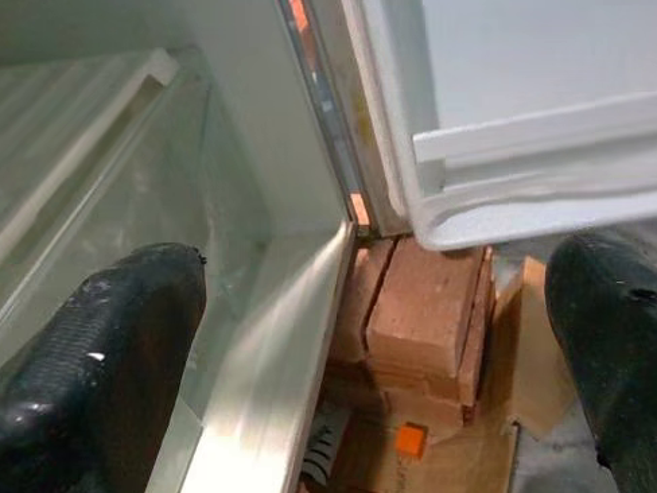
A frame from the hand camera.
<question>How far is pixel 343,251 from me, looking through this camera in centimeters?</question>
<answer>57.6 centimetres</answer>
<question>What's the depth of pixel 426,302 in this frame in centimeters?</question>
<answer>57.2 centimetres</answer>
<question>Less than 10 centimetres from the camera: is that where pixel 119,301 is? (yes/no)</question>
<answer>Yes</answer>
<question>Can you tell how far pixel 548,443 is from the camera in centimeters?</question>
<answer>64.6 centimetres</answer>
